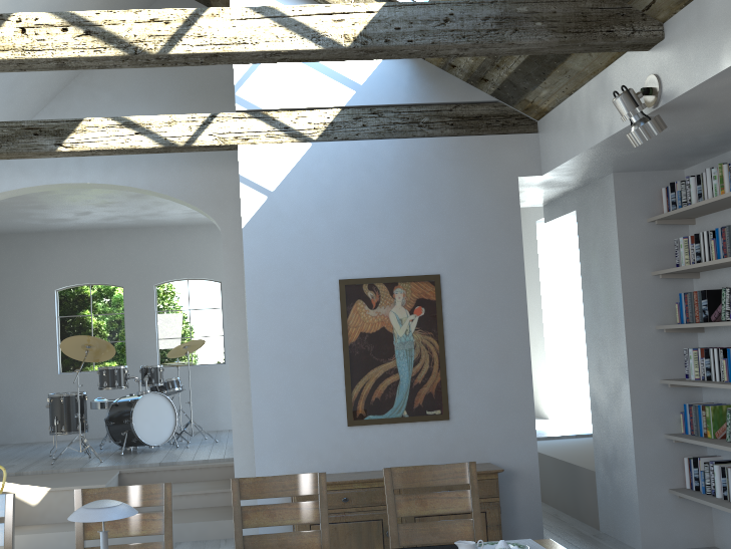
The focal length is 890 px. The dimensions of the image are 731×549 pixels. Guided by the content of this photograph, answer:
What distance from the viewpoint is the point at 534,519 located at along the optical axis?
6425mm

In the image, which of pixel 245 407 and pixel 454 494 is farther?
pixel 245 407

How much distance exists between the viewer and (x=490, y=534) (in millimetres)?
6033

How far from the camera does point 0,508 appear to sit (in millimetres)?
4081

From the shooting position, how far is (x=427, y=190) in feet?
21.4

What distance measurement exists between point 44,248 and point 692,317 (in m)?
9.07

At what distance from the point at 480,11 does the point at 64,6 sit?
10.8ft

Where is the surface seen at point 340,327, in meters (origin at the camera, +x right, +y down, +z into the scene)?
(-0.18, 0.38, 6.35)

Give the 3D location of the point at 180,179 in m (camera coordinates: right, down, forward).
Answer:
(-1.58, -0.82, 7.55)

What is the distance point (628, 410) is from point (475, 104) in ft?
8.24

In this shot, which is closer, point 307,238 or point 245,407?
point 307,238

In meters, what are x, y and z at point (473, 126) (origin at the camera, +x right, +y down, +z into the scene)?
(0.79, -1.08, 6.63)

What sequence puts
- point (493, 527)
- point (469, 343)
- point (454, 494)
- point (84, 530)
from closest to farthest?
point (84, 530) < point (454, 494) < point (493, 527) < point (469, 343)

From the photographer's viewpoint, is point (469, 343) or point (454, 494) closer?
point (454, 494)

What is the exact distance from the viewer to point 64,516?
786cm

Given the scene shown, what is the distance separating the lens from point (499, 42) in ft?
15.1

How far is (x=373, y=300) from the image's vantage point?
252 inches

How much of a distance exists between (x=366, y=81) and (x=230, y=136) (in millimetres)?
1073

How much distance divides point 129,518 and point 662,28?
365 centimetres

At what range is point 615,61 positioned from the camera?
5336 mm

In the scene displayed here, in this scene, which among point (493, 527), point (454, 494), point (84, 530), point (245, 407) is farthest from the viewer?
point (245, 407)

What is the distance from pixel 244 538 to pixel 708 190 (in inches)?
153

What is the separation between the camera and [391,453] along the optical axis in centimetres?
632
